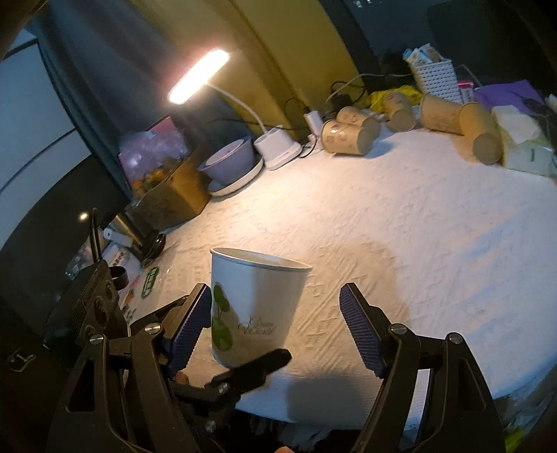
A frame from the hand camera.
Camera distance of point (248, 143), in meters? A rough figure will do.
0.51
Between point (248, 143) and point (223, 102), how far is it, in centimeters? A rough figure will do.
14
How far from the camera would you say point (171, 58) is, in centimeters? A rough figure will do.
39
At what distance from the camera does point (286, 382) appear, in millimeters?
152
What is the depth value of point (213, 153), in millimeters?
651
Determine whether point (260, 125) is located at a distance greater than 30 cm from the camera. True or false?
True.
